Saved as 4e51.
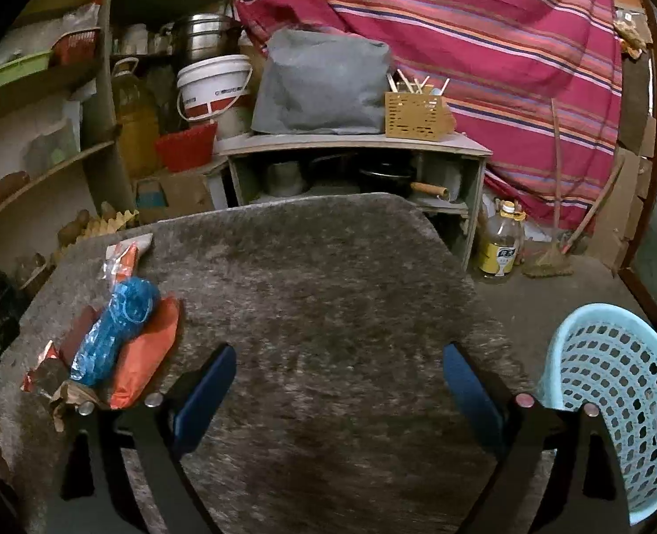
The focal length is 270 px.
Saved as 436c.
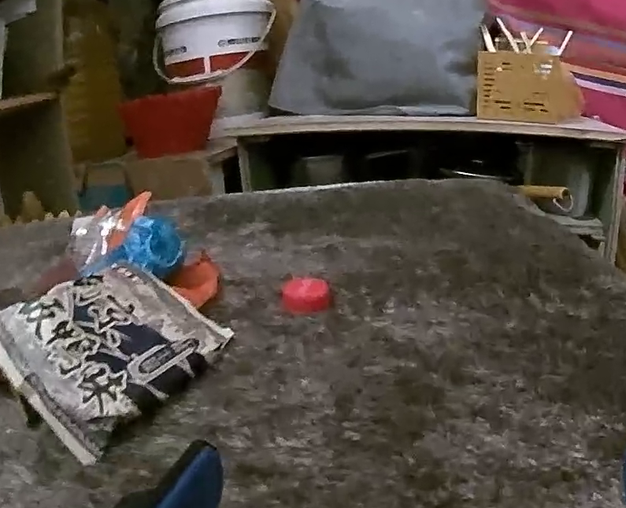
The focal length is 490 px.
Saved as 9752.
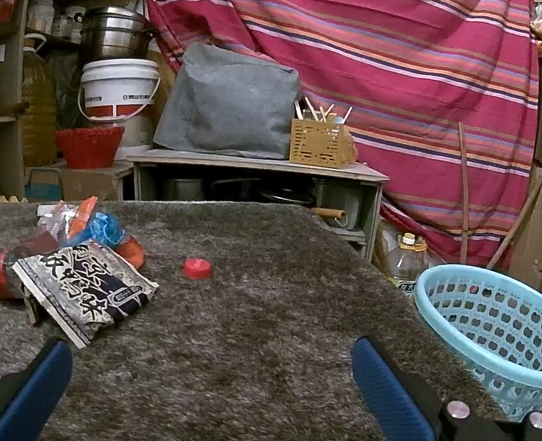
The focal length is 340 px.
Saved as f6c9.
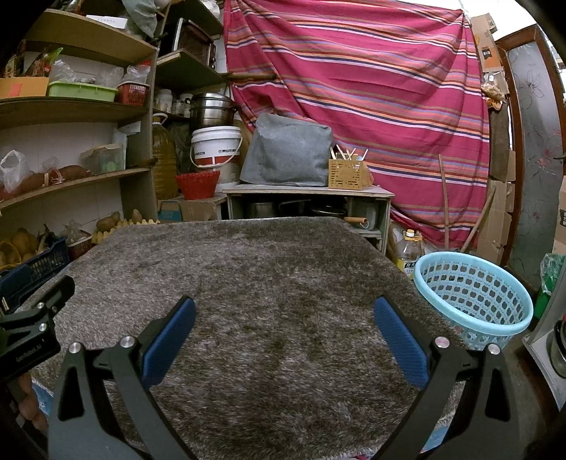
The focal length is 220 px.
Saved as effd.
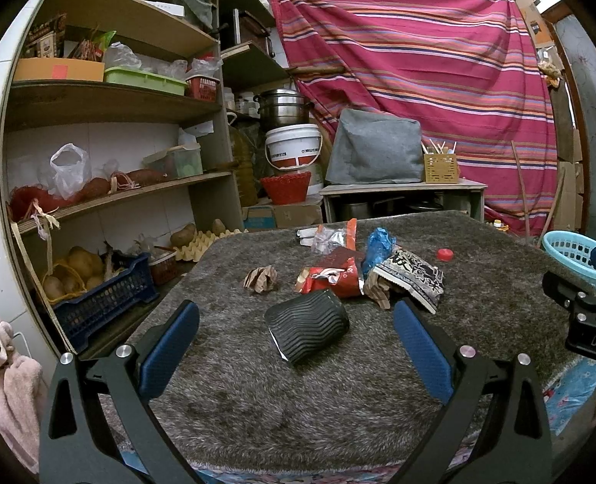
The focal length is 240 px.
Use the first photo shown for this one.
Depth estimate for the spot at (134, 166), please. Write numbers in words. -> seven hundred thirteen millimetres
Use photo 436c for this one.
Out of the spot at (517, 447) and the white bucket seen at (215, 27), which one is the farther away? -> the white bucket seen at (215, 27)
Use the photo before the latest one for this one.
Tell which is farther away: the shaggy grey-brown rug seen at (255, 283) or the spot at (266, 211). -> the spot at (266, 211)
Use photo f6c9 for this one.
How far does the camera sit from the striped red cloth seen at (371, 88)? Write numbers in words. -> one thousand thirty-eight millimetres
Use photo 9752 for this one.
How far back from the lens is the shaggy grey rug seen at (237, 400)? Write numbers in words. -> one hundred ninety-four millimetres
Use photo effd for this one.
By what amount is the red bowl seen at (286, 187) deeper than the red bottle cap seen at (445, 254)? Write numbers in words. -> six hundred forty-one millimetres
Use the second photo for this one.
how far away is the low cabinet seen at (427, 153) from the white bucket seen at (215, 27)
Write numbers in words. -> five hundred eighty-one millimetres
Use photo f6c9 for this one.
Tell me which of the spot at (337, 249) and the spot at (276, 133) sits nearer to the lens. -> the spot at (337, 249)
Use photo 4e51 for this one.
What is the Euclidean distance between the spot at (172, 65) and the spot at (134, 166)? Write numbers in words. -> four hundred sixty-two millimetres
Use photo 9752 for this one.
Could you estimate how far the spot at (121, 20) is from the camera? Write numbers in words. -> nine hundred ninety millimetres
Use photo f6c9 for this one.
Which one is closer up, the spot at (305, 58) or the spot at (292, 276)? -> the spot at (292, 276)
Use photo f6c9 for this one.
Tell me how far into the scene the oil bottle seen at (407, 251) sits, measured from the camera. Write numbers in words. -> one thousand eighty-eight millimetres
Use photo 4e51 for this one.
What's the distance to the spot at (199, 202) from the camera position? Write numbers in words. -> six hundred eighty-three millimetres
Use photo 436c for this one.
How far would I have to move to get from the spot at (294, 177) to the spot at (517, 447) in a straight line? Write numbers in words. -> nine hundred twenty-five millimetres
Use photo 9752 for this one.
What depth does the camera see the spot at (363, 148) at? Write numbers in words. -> one thousand three hundred sixteen millimetres
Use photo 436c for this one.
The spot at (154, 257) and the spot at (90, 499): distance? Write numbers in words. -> one hundred eighty-four millimetres
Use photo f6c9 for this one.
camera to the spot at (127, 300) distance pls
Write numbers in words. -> two hundred fifty-four millimetres
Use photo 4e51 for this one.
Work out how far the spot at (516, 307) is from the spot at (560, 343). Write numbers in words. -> eight hundred seventy-three millimetres
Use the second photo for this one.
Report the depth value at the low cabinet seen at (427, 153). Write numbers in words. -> nine hundred ninety-eight millimetres
